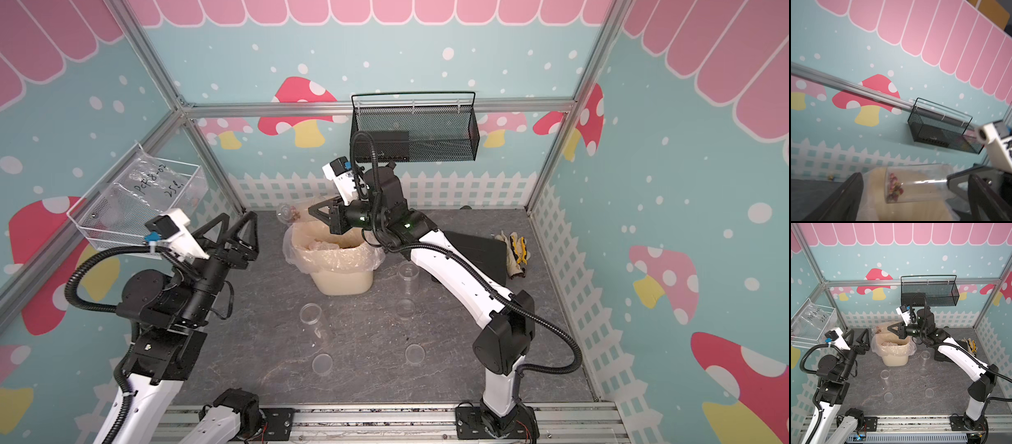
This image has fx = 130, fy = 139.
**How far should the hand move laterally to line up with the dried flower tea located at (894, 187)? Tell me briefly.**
3.1 centimeters left, more or less.

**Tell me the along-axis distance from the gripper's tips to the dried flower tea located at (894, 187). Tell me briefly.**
Close to 6.6 centimeters.

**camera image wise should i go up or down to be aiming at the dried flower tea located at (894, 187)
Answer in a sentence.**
The gripper should go down.

